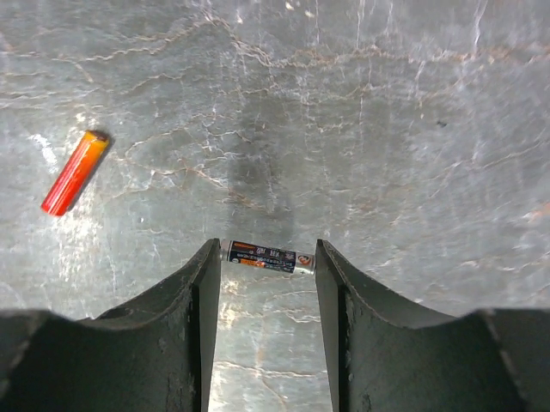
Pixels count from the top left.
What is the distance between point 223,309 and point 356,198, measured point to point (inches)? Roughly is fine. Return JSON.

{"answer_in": 4}

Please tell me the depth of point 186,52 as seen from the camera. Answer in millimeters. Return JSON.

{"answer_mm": 158}

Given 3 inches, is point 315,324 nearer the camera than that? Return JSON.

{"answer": false}

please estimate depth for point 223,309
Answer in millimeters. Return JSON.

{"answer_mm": 192}

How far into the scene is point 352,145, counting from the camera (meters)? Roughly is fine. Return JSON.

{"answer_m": 0.18}

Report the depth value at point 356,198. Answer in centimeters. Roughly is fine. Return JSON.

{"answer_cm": 19}

